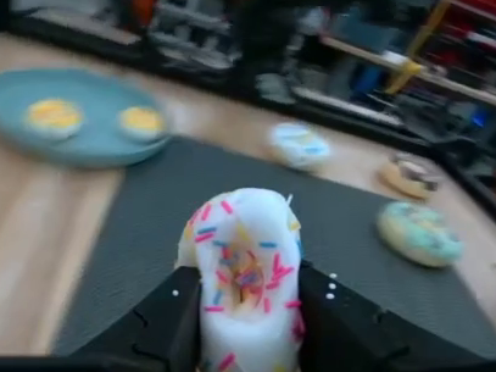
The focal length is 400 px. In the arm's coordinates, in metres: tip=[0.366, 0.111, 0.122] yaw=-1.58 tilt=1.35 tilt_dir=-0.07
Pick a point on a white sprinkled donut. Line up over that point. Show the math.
White sprinkled donut: pixel (240, 243)
Spot straight below the gripper: (243, 275)
Error right in the picture ≈ -0.007 m
Error up in the picture ≈ -0.007 m, ignoring height (the point only appears above the landing spot because of the viewpoint)
Picture right, in the arm's axes = (cos(yaw), sin(yaw)) = (cos(-1.58), sin(-1.58)) = (-0.009, -1.000)
Picture up, in the arm's axes = (-sin(yaw), cos(yaw)) = (1.000, -0.009)
Move = error right * picture right + error up * picture up = -0.007 * (-0.009, -1.000) + (-0.007) * (1.000, -0.009) = (-0.007, 0.007) m
Goal = tip + move = (0.366, 0.111) + (-0.007, 0.007) = (0.359, 0.118) m
Distance to move = sqrt((-0.007)^2 + 0.007^2) = 0.010 m
Lined up already (within 0.02 m)? 0.010 < 0.02, so yes
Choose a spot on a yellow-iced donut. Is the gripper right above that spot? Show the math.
Yellow-iced donut: pixel (143, 122)
Spot straight below the gripper: (243, 275)
Error right in the picture ≈ -0.055 m
Error up in the picture ≈ 0.307 m
Picture right, in the arm's axes = (cos(yaw), sin(yaw)) = (cos(-1.58), sin(-1.58)) = (-0.009, -1.000)
Picture up, in the arm's axes = (-sin(yaw), cos(yaw)) = (1.000, -0.009)
Move = error right * picture right + error up * picture up = -0.055 * (-0.009, -1.000) + 0.307 * (1.000, -0.009) = (0.307, 0.052) m
Goal = tip + move = (0.366, 0.111) + (0.307, 0.052) = (0.673, 0.163) m
Distance to move = sqrt(0.307^2 + 0.052^2) = 0.311 m
Lined up (within 0.02 m)? 0.311 >= 0.02, so no
